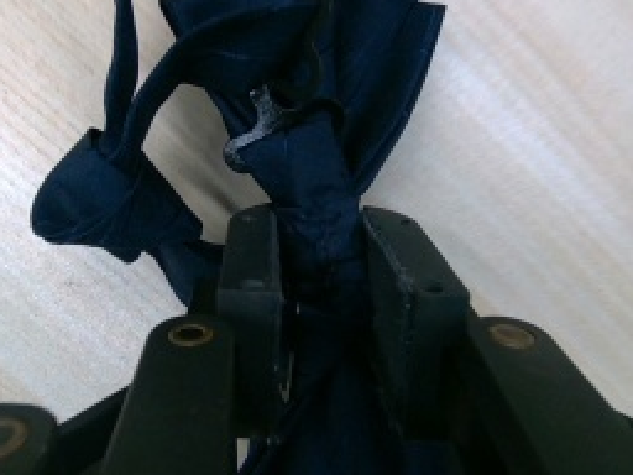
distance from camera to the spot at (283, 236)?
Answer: Depth: 9.4 cm.
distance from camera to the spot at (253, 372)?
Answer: Depth: 7.6 cm.
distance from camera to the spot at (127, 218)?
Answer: Depth: 8.9 cm.
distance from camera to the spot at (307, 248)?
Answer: Depth: 9.3 cm.
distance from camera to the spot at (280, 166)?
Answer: Depth: 9.0 cm.
